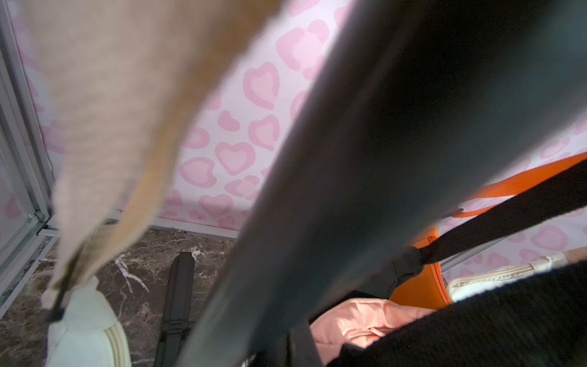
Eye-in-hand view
Input: distance from camera to the spot at (159, 303)?
Output: Approx. 343mm.
Input: What's the depth to the spot at (309, 13)?
Output: Approx. 268mm.
Input: Measure the straight-line distance from the spot at (159, 303) to the spot at (530, 246).
Output: Approx. 1027mm.
Input: Compute the norm of the vector from the spot at (205, 149) to the spot at (140, 320).
Output: Approx. 274mm.
Input: Is the spot at (140, 320) at a shallower depth than the spot at (530, 246)? Write 1 for yes and 0 for no.
Output: 1
Input: For this image, is the camera closer to the spot at (205, 149) or not, when compared with the spot at (182, 295)? Write 1 for yes and 0 for no.
Output: 0
